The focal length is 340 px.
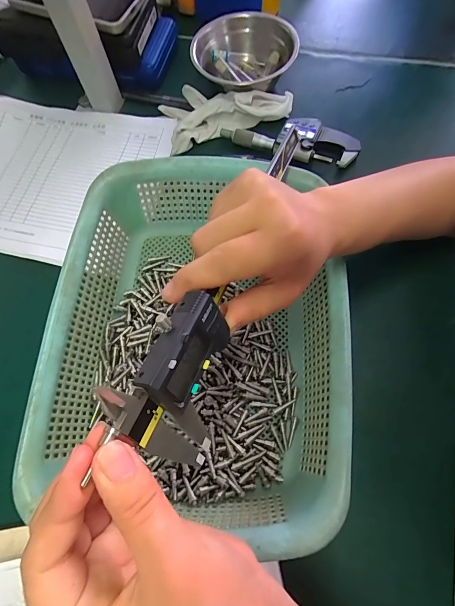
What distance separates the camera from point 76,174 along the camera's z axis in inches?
16.46

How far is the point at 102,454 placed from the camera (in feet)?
0.439

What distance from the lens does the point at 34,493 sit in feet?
0.743

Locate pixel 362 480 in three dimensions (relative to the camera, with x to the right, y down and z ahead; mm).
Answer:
(114, 149, 287)

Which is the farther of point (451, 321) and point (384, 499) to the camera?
point (451, 321)

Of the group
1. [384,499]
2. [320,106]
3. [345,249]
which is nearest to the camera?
[345,249]

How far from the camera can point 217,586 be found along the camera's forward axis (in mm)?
127

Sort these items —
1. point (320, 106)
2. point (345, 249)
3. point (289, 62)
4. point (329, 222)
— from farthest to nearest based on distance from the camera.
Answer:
point (320, 106) > point (289, 62) > point (345, 249) > point (329, 222)

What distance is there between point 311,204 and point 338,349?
0.107m

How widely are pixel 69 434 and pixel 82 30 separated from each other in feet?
1.297

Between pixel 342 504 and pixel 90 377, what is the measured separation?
0.715 ft

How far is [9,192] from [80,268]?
217mm

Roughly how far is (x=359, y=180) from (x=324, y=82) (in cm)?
26.8

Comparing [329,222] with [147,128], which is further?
[147,128]

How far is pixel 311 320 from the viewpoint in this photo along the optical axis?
0.305 meters

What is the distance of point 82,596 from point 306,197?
0.231 metres

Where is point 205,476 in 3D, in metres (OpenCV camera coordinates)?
(-0.017, 0.136, 0.269)

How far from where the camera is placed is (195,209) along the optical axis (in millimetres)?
348

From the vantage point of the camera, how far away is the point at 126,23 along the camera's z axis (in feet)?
1.255

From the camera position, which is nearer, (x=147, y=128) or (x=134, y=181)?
(x=134, y=181)

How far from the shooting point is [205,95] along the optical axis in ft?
1.403

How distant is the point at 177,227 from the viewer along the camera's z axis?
36.2cm

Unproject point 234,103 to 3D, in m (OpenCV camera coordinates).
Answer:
(0.008, -0.237, 0.405)
